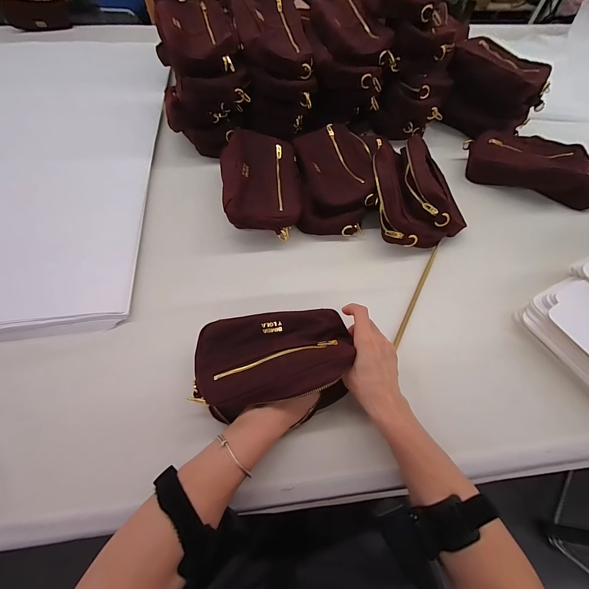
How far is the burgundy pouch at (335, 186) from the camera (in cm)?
54.5
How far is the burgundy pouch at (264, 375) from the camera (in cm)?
35.0
